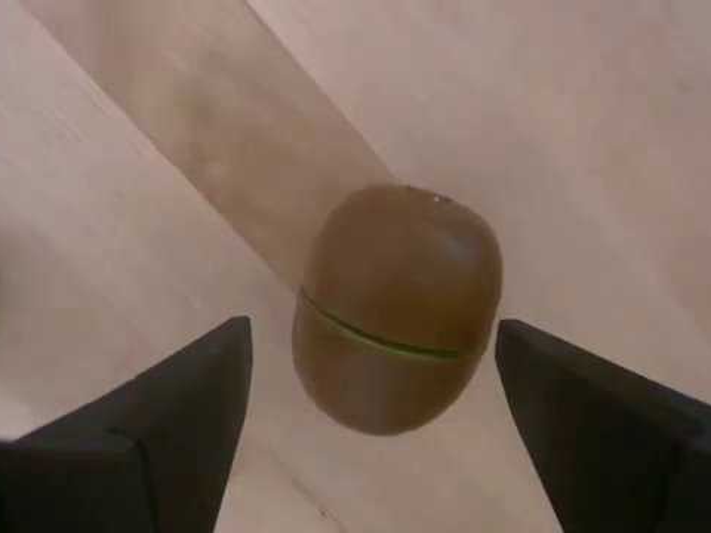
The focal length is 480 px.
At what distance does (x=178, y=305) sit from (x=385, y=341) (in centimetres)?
7.5

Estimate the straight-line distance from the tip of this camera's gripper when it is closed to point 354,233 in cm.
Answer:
2.7

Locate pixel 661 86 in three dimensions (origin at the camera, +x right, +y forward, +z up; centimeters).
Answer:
(9.0, 14.4, 5.3)

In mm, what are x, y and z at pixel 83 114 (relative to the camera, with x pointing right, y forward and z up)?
(-79, 137, 44)

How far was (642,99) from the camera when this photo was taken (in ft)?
0.474

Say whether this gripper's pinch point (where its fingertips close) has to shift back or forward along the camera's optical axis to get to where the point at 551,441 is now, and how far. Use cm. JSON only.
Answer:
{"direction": "back", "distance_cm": 2.2}

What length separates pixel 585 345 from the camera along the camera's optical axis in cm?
16.0

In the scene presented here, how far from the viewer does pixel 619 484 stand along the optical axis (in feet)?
0.230

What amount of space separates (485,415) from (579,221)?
0.070 metres

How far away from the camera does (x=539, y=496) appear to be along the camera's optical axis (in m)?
0.171

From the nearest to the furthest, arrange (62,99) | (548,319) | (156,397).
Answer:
(156,397) → (62,99) → (548,319)

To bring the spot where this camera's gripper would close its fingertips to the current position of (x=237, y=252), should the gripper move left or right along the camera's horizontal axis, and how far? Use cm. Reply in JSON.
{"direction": "left", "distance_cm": 4.3}

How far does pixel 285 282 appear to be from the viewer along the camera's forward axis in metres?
0.150

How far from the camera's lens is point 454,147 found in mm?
144

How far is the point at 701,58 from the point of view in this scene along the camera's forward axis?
0.143 meters

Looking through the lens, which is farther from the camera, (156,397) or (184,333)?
(184,333)

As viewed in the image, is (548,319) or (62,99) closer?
(62,99)

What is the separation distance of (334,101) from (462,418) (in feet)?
0.361

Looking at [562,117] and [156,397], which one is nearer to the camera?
[156,397]

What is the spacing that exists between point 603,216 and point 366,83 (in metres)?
0.083

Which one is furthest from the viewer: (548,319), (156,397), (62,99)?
(548,319)

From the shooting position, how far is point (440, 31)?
138 millimetres

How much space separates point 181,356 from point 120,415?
0.020 m

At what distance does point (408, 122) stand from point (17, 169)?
11.7 cm

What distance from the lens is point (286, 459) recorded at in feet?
0.534

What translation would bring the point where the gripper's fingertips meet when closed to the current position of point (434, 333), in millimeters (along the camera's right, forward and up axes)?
(11, 0, 3)

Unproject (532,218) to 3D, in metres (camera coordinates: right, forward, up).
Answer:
(0.054, 0.150, 0.015)
